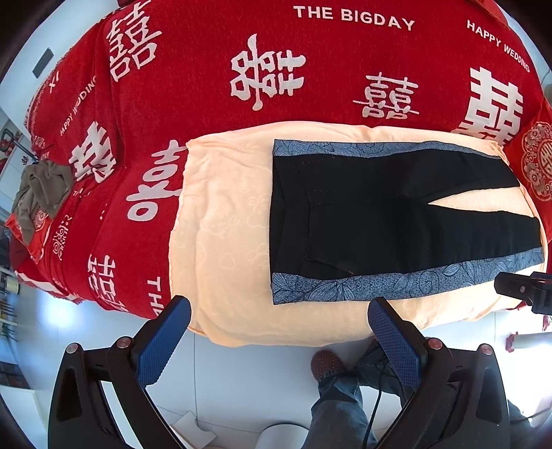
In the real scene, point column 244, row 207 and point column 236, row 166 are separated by 12.4 centimetres, point to point.
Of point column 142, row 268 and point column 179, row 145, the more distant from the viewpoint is point column 179, row 145.
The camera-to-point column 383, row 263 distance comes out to 32.9 centimetres.
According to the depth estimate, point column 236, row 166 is 47.7 centimetres from the camera.
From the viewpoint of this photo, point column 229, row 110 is 49.6 centimetres away.
